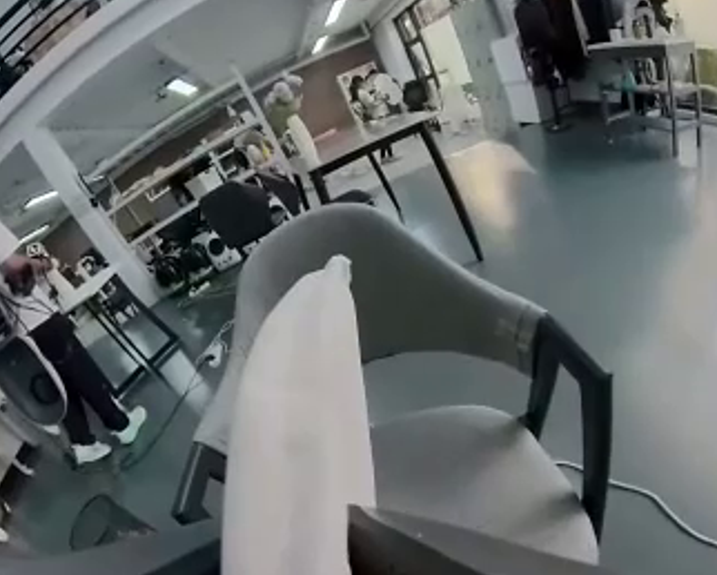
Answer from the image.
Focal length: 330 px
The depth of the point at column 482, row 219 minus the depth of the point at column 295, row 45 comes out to -324 centimetres.
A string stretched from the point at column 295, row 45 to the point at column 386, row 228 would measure 645 centimetres.
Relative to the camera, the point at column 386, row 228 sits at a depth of 49 centimetres.
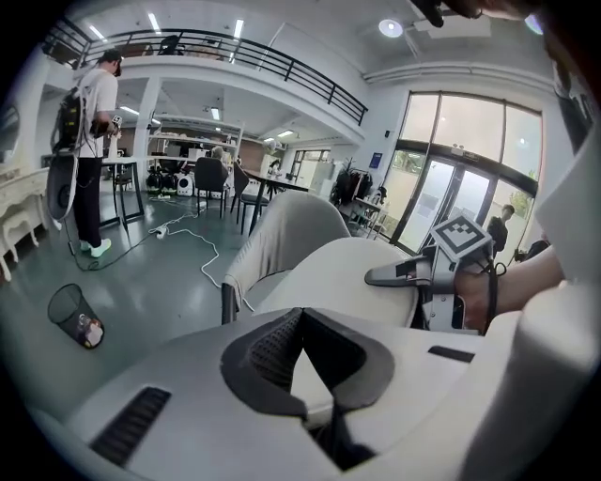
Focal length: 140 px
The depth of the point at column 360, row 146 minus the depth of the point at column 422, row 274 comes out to 349 centimetres.
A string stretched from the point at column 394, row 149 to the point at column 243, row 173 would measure 394 centimetres.
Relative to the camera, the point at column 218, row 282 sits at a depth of 92 centimetres.
